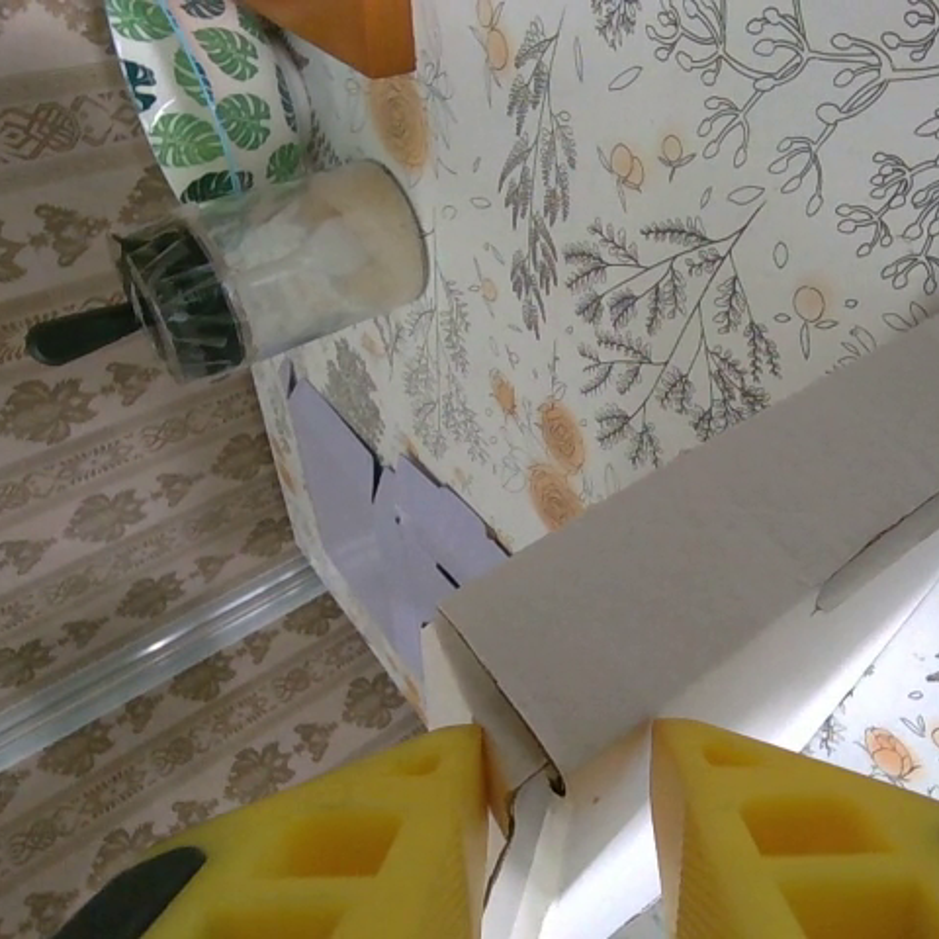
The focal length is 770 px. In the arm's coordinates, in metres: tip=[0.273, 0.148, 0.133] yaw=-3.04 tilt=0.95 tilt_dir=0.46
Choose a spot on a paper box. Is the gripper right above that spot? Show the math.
Paper box: pixel (726, 595)
Going straight down, the gripper lands at: (574, 760)
Gap right in the image ~ -0.003 m
Gap up in the image ~ 0.007 m
Image right, in the arm's axes = (cos(yaw), sin(yaw)) = (cos(-3.04), sin(-3.04)) = (-0.995, -0.101)
Image up, in the arm's axes = (-sin(yaw), cos(yaw)) = (0.101, -0.995)
Move = gap right * image right + gap up * image up = -0.003 * (-0.995, -0.101) + 0.007 * (0.101, -0.995) = (0.004, -0.007) m
New position = tip + move = (0.273, 0.148) + (0.004, -0.007) = (0.277, 0.141) m
Length of the move = sqrt(0.004**2 + (-0.007)**2) = 0.008 m
Lined up (within 0.02 m)? 0.008 < 0.02, so yes
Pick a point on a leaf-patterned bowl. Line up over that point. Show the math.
Leaf-patterned bowl: pixel (218, 89)
Going straight down, the gripper lands at: (574, 760)
Gap right in the image ~ -0.306 m
Gap up in the image ~ 0.003 m
Image right, in the arm's axes = (cos(yaw), sin(yaw)) = (cos(-3.04), sin(-3.04)) = (-0.995, -0.101)
Image up, in the arm's axes = (-sin(yaw), cos(yaw)) = (0.101, -0.995)
Move = gap right * image right + gap up * image up = -0.306 * (-0.995, -0.101) + 0.003 * (0.101, -0.995) = (0.305, 0.028) m
New position = tip + move = (0.273, 0.148) + (0.305, 0.028) = (0.578, 0.176) m
Length of the move = sqrt(0.305**2 + 0.028**2) = 0.306 m
Lined up to begin with (within 0.02 m)? 0.306 >= 0.02, so no
